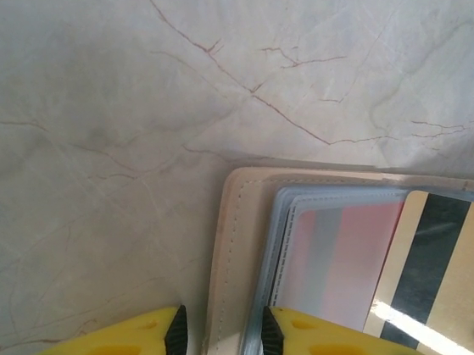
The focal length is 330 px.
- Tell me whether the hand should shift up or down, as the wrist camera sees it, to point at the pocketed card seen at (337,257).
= up
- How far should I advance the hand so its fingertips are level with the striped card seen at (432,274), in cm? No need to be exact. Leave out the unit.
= 2
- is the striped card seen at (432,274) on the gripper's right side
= Yes
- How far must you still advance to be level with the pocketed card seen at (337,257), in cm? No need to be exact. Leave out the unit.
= 2
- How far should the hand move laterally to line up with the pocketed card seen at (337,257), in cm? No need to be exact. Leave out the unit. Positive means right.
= 4
